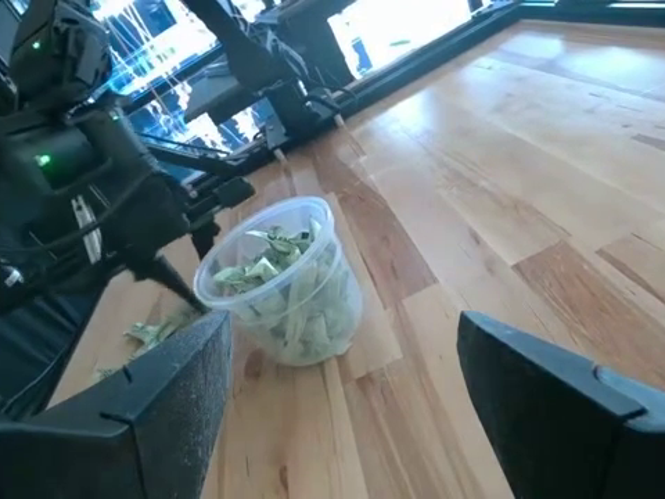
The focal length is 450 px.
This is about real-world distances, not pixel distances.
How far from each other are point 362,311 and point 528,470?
257 millimetres

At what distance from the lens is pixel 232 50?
24.05 inches

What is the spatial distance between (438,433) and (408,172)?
0.981ft

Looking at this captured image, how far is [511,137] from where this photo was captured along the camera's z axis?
1.430ft

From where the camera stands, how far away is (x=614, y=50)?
0.478 meters

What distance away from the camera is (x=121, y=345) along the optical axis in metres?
0.474

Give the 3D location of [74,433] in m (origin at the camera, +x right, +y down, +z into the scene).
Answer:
(-0.029, 0.021, 0.049)

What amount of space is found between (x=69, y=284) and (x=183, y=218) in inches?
4.69

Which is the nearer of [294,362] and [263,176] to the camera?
[294,362]

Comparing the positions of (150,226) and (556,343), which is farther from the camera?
(150,226)

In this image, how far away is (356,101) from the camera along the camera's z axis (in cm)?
71.7

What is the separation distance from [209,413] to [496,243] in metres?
0.283

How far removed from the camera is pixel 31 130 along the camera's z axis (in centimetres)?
32.2

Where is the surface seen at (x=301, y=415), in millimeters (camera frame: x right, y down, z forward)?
(-20, 106, 287)

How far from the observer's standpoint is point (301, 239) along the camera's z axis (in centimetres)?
30.5

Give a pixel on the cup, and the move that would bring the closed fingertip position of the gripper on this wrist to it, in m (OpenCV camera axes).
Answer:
(279,283), offset (-0.035, 0.001, 0.147)

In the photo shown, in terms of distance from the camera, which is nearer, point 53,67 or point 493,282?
point 493,282

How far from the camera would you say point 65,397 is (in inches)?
17.51
